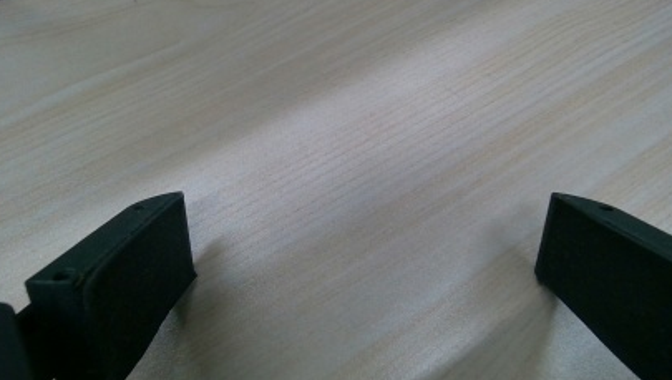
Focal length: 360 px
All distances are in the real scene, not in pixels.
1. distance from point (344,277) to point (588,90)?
112 mm
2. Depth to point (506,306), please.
99 mm
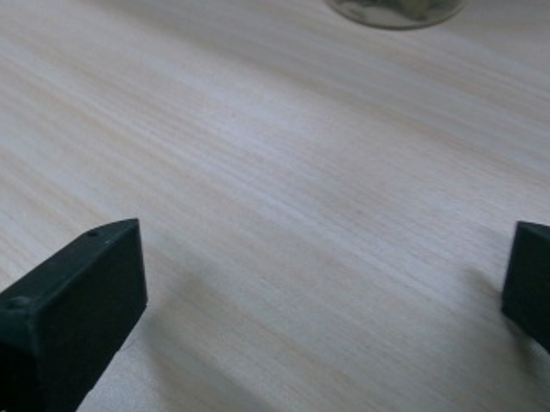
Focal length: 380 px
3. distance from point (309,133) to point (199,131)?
38 mm
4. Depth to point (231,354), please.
96 mm
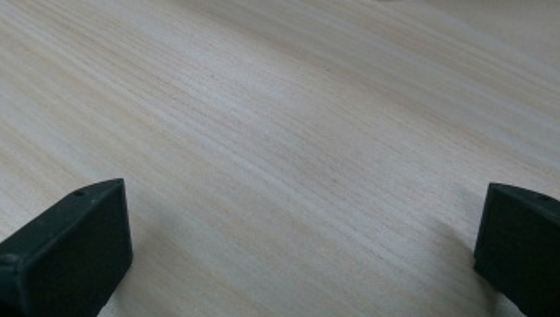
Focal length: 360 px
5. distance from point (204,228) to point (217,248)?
7 mm
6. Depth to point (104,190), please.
72 mm
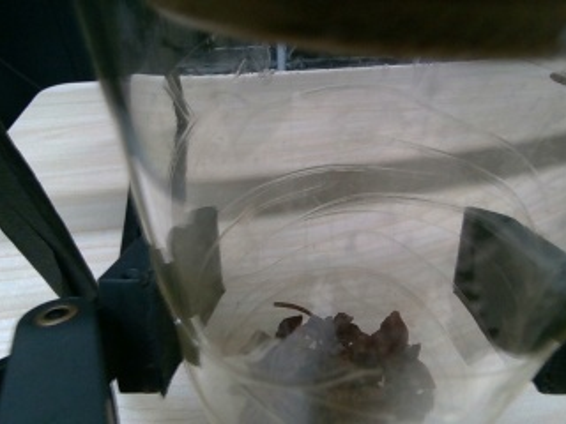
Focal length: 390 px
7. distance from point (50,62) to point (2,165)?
1539 mm
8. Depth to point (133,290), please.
73 mm
